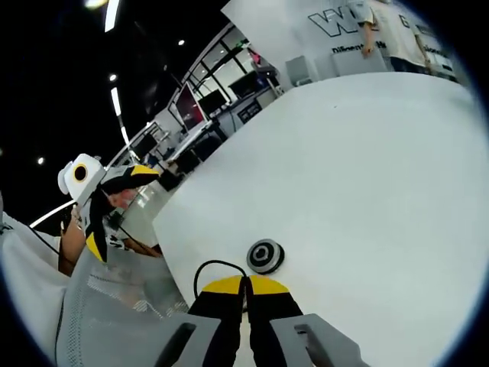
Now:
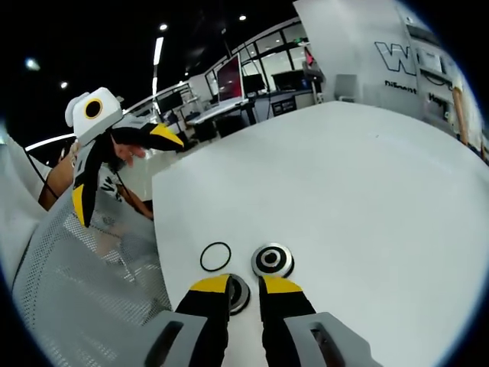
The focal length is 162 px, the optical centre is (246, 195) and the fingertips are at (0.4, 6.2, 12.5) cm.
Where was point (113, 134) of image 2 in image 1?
[103, 188]
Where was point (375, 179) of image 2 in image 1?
[344, 146]
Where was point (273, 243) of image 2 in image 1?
[262, 240]
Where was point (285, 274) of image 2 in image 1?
[277, 263]
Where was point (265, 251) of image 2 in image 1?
[255, 249]
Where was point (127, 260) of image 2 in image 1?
[155, 303]
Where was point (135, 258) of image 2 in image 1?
[161, 298]
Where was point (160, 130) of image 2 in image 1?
[139, 169]
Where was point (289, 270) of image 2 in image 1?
[279, 259]
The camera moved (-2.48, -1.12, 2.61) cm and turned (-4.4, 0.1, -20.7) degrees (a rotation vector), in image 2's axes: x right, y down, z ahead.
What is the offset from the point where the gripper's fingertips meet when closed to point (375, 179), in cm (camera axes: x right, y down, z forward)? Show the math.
In image 1: (344, 146)
Lens distortion: too large to triangulate
Depth by eye ≈ 21.5 cm
Right of the camera ≈ 22.6 cm
Down from the camera ≈ -2.9 cm
From the fingertips = (right, down, depth) − fingertips = (22.6, -2.9, 21.5) − (0.4, 6.2, 12.5) = (22.2, -9.1, 9.0) cm
If I closed now, would that point be between the fingertips? no
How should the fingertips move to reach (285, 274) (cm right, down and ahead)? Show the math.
In image 1: (277, 263)
Lens distortion: too large to triangulate
Depth by eye ≈ 14.0 cm
Right of the camera ≈ 3.8 cm
Down from the camera ≈ 7.7 cm
From the fingertips = (right, down, depth) − fingertips = (3.8, 7.7, 14.0) − (0.4, 6.2, 12.5) = (3.4, 1.5, 1.5) cm
If I closed now, would that point be between the fingertips? maybe
